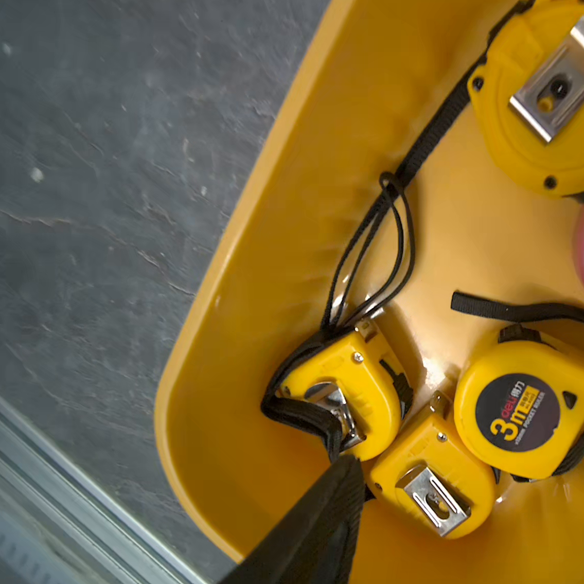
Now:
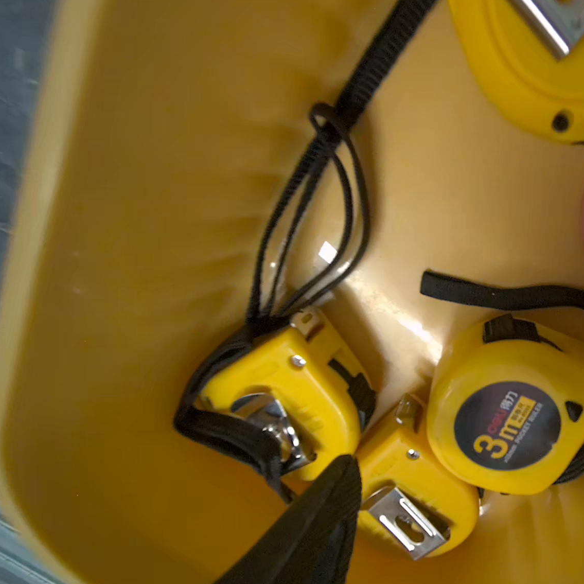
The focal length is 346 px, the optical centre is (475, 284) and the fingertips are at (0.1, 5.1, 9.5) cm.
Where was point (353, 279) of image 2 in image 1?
[400, 298]
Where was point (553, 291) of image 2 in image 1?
[553, 307]
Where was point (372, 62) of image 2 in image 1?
[422, 144]
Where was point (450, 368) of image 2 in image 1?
[472, 364]
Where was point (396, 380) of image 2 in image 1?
[430, 381]
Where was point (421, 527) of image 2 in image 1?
[447, 505]
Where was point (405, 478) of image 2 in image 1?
[435, 459]
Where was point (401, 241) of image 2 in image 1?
[437, 268]
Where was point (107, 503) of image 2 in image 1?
[217, 459]
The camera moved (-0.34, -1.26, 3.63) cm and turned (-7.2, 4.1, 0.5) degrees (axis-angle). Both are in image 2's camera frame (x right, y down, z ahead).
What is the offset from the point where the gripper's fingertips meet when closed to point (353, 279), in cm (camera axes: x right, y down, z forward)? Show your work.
Same point in image 1: (400, 298)
Lens distortion: small
With the camera's turn undone = (400, 298) rotated by (7.2, -4.1, -0.5) degrees = (373, 255)
Shift in y = 255 - 279 = -24 px
Pixels from centre = 255 - 284 = -29 px
Depth = (focal length · move down - pixels from centre · move ahead) / shift = (346 · (-1.26) - (-29) · 3.63) / (-24) = (-435.96 - (-105.27)) / (-24) = -330.69 / (-24) = 13.8 cm
Right of the camera = (x - centre x) · depth / focal length = (353 - 475) · 13.8 / 346 = -4.9 cm
Down from the camera = (y - centre y) · depth / focal length = (279 - 284) · 13.8 / 346 = -0.2 cm
From the fingertips = (right, down, depth) - fingertips = (-4.9, -0.2, 13.8) - (0.1, 5.1, 9.5) = (-5.0, -5.3, 4.3) cm
Is that point where the fingertips would close? no
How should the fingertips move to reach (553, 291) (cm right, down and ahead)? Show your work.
Same point in image 1: (553, 307)
Lens distortion: small
With the camera's turn undone = (553, 307) rotated by (7.2, -4.1, -0.5) degrees = (527, 263)
Shift in y = 263 - 291 = -28 px
Pixels from centre = 263 - 284 = -21 px
Depth = (focal length · move down - pixels from centre · move ahead) / shift = (346 · (-1.26) - (-21) · 3.63) / (-28) = (-435.96 - (-76.23)) / (-28) = -359.73 / (-28) = 12.8 cm
Right of the camera = (x - centre x) · depth / focal length = (553 - 475) · 12.8 / 346 = 2.9 cm
Down from the camera = (y - centre y) · depth / focal length = (291 - 284) · 12.8 / 346 = 0.3 cm
From the fingertips = (right, down, depth) - fingertips = (2.9, 0.3, 12.8) - (0.1, 5.1, 9.5) = (2.8, -4.8, 3.3) cm
Is that point where the fingertips would close? no
